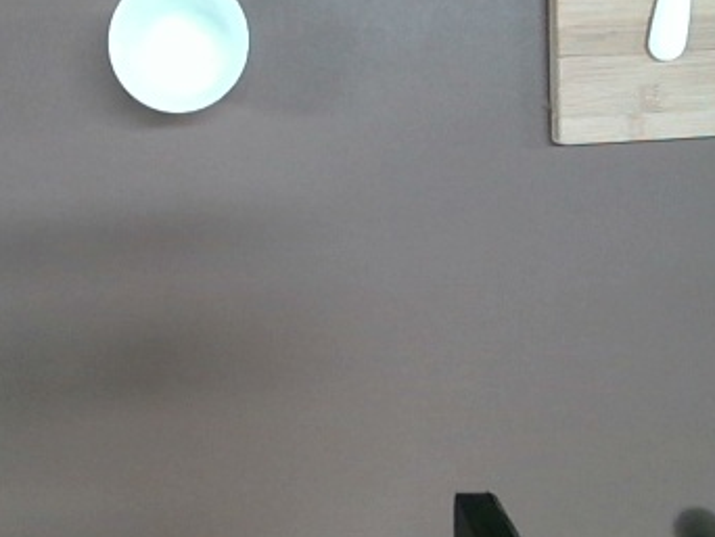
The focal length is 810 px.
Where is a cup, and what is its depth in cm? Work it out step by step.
Pixel: (176, 26)
Edges: (109, 41), (247, 41)
Size in pixels = 247 - 109 = 138 px
Physical size ~ 7.7 cm
Depth = focal length * physical size / size in pixels = 810 * 7.7 / 138 = 45.2 cm
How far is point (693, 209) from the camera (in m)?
0.528
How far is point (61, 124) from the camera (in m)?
0.525
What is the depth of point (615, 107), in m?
0.507
